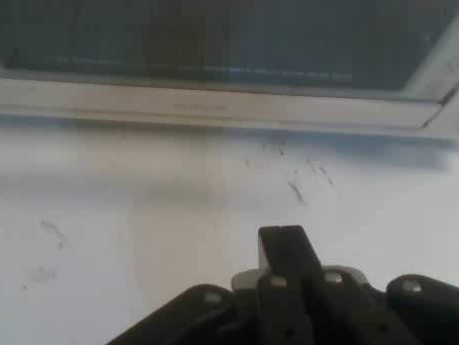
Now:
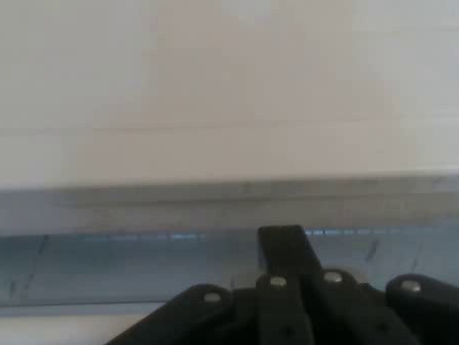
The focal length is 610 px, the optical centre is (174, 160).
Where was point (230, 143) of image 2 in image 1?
out of view
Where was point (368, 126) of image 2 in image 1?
out of view
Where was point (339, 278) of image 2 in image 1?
on the gripper
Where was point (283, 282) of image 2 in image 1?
on the gripper
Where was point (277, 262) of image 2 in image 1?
on the gripper
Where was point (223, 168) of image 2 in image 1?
out of view
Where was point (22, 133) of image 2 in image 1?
out of view
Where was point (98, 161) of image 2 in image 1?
out of view
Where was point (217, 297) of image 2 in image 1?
on the gripper
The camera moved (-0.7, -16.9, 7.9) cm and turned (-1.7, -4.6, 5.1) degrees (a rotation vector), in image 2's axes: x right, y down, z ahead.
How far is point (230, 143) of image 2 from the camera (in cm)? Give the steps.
In image 1: out of view, so can't triangulate
Depth by eye ≈ 20.7 cm
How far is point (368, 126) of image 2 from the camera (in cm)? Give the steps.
In image 1: out of view, so can't triangulate
Depth by eye ≈ 20.6 cm
